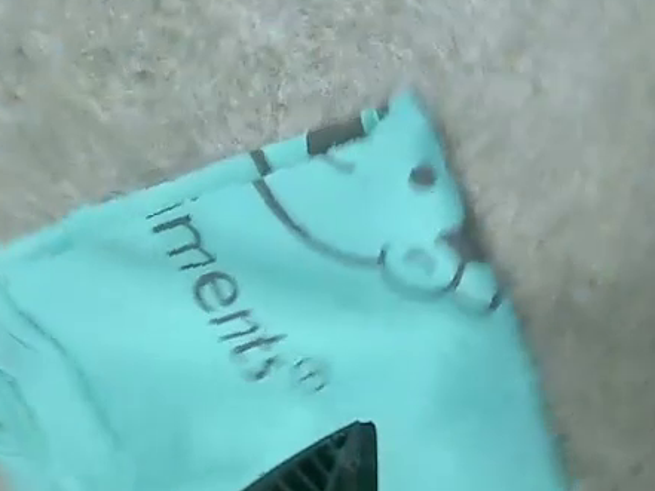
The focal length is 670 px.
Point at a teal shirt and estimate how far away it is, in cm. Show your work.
Position in the image: (275, 349)
Opposite edges: (9, 480), (508, 299)
Apparent span = √((508 − 9)² + (480 − 299)²) = 531 px
True span ≈ 18.1 cm
Distance from the camera = focal length × true span / apparent span = 670 × 18.1 / 531 = 22.8 cm
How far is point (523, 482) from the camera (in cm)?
25.3
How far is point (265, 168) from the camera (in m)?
0.232
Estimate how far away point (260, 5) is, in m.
0.231
